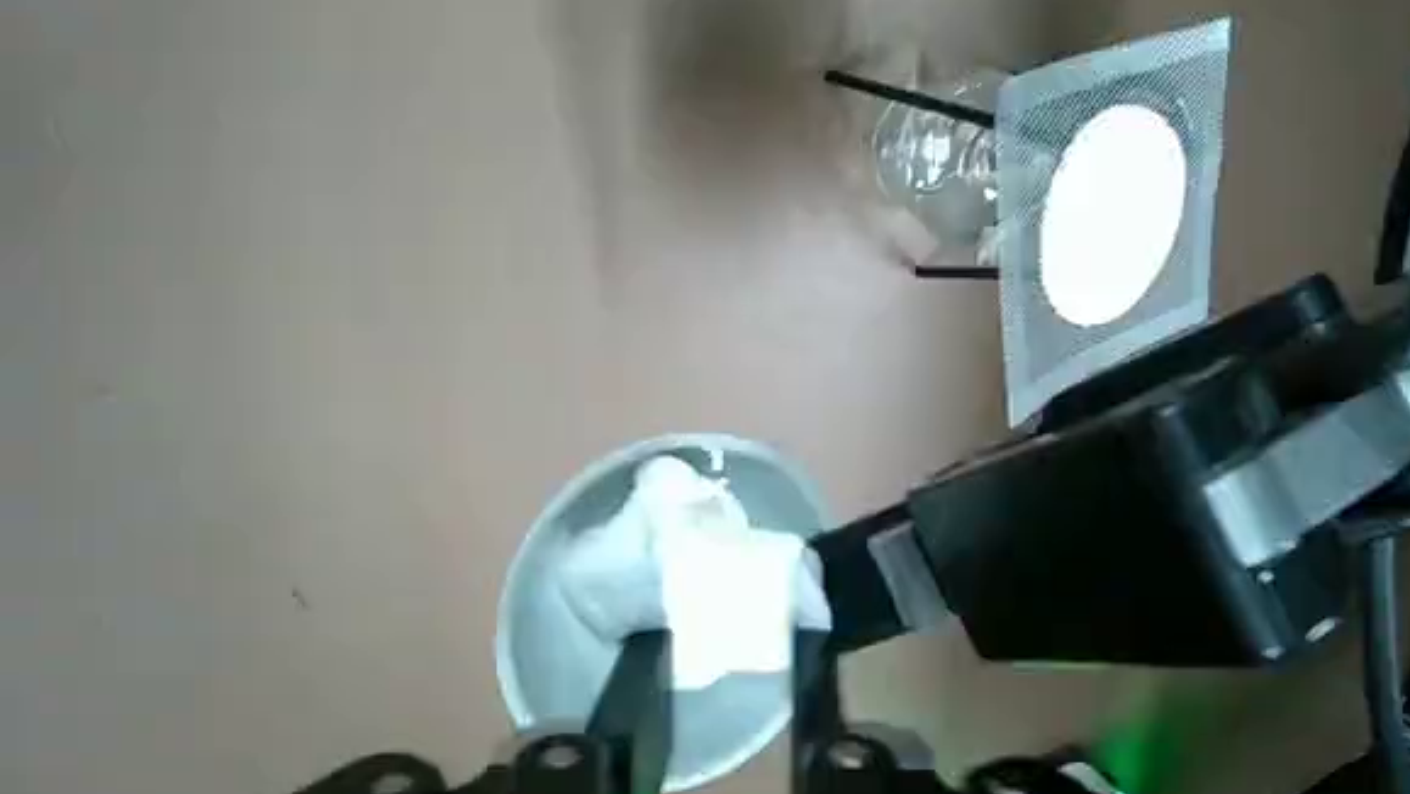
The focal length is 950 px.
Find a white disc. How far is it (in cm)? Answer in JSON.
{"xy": [1111, 217], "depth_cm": 33.3}
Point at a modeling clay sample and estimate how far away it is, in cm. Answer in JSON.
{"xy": [639, 551], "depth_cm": 15.2}
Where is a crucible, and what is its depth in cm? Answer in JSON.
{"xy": [539, 636], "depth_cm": 18.2}
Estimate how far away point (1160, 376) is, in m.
0.166
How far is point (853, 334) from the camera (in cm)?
45.4
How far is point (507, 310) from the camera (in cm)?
36.3
